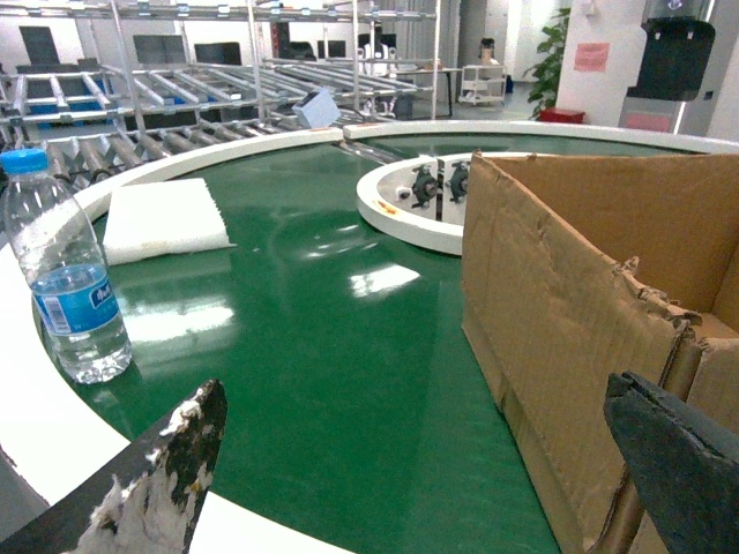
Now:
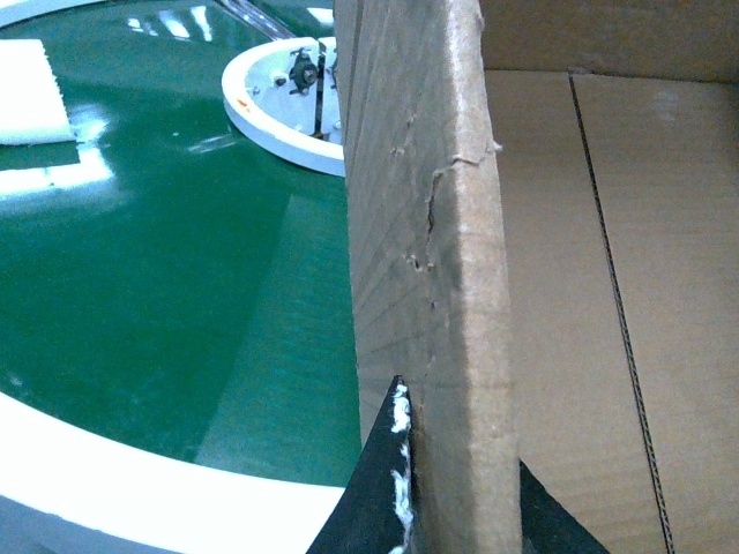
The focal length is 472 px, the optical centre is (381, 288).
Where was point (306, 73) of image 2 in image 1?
[428, 186]
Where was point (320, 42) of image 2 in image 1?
[438, 159]
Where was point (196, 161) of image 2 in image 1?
[340, 256]
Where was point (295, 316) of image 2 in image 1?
[477, 395]
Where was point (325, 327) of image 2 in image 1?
hidden
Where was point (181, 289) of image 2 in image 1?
[343, 368]
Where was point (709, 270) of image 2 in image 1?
out of view
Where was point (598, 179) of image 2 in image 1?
out of view
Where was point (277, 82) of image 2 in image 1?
[402, 196]
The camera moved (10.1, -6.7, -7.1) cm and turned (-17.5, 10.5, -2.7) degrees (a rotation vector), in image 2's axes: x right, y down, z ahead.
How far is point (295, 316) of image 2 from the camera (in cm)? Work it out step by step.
Same point in image 1: (477, 395)
Lens distortion: small
With the camera's turn undone = (477, 395) rotated by (17.5, -10.5, 2.7) degrees = (386, 250)
Disparity in x = 386 - 295 = 91 px
Pixels from centre = 386 - 381 = 5 px
Depth = (focal length * move right - pixels from centre * move ahead) / disparity = (472 * 10.1 - 5 * (-7.1)) / 91 = (4767.2 - (-35.5)) / 91 = 4802.7 / 91 = 52.8 cm
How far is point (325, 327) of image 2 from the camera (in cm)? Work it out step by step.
Same point in image 1: hidden, so can't triangulate
Depth ≈ 52.0 cm
